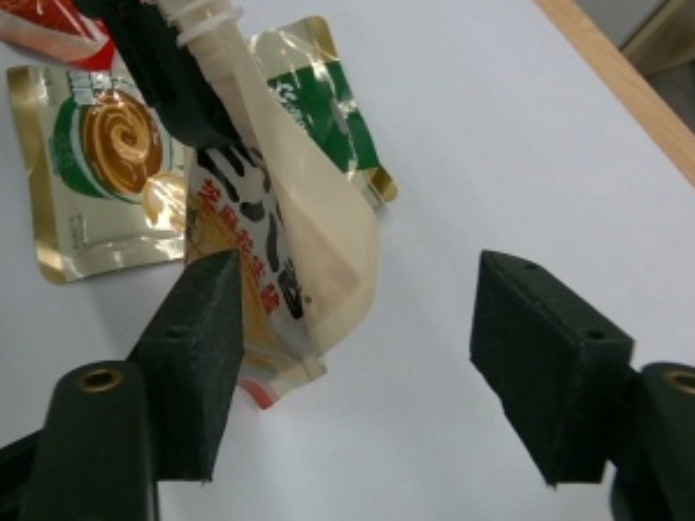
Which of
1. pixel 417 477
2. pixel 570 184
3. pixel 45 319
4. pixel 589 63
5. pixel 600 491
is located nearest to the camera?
pixel 45 319

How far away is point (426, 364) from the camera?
253mm

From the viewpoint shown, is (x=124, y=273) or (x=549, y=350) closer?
(x=549, y=350)

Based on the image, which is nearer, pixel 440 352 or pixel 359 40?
pixel 440 352

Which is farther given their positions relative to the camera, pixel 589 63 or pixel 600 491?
pixel 589 63

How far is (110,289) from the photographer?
0.221 metres

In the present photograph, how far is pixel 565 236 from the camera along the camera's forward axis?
12.68 inches

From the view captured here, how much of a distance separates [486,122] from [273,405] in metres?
0.240

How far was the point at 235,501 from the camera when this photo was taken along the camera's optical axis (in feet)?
0.657

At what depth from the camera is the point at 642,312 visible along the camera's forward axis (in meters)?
0.313

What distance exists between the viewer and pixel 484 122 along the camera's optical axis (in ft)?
1.142

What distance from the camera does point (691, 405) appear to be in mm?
65

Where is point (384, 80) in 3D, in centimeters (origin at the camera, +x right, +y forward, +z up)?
(2.4, 33.8, 12.0)

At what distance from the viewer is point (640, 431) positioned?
68mm

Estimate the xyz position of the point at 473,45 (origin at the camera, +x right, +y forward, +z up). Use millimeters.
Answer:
(94, 384, 162)

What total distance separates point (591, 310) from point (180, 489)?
17.6 cm

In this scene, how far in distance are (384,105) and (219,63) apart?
0.728 ft

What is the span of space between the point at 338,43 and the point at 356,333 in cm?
20.5

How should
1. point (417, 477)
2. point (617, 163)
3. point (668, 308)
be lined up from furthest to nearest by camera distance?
point (617, 163)
point (668, 308)
point (417, 477)

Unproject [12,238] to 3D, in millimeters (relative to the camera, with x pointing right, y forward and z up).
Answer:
(-151, 217, 10)

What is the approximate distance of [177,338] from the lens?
2.69 inches

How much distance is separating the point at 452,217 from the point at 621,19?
1.345 metres

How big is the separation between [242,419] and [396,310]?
9.4cm
